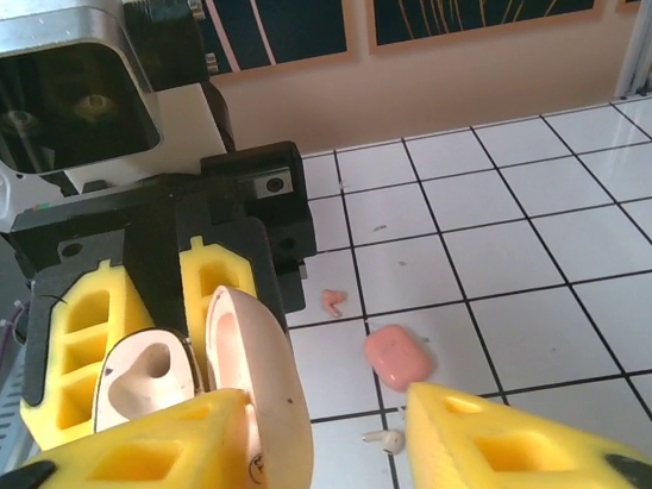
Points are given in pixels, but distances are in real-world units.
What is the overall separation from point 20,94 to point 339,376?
0.37 metres

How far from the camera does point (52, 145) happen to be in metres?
0.11

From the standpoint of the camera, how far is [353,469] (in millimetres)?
365

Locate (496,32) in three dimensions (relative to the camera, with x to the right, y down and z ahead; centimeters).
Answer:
(24.5, -30.4, 67.1)

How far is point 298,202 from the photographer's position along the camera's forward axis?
0.551ft

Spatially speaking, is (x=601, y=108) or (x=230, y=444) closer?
(x=230, y=444)

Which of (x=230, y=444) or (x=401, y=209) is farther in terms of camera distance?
(x=401, y=209)

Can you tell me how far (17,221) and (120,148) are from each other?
56 millimetres

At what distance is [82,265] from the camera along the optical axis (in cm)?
13.2

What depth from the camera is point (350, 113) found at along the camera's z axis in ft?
2.40

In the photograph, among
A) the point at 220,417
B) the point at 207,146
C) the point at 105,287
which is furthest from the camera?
the point at 207,146

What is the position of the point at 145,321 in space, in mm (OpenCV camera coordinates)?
(-52, 22, 135)

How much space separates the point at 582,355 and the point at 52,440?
414 millimetres

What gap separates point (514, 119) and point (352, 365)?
1.497 ft

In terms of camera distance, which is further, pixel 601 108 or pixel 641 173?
pixel 601 108

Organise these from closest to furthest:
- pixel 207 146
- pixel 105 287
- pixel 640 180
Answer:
pixel 105 287 < pixel 207 146 < pixel 640 180

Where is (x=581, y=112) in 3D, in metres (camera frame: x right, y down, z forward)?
(0.363, -0.188, 0.669)

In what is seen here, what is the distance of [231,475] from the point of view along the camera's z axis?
3.11 inches

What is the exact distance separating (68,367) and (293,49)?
62.6cm

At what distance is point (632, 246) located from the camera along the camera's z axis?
48.2 cm

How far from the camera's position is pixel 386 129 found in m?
0.75

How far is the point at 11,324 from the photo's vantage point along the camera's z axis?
520 mm

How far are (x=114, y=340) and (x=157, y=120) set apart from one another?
2.29 inches
